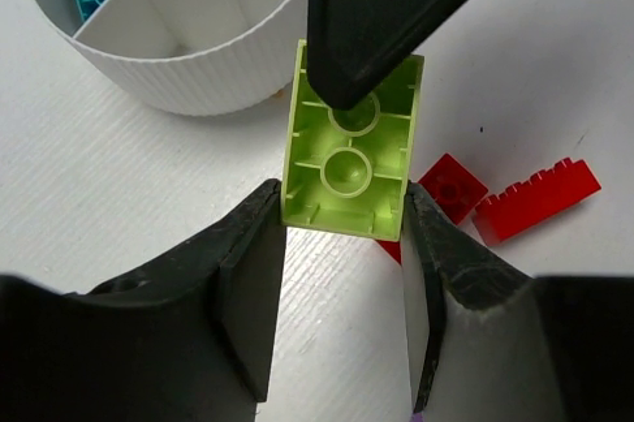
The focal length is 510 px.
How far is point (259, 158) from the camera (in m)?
0.31
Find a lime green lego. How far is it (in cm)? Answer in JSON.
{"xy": [348, 156], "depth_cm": 13.3}
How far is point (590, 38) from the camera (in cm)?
33.7
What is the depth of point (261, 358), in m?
0.11
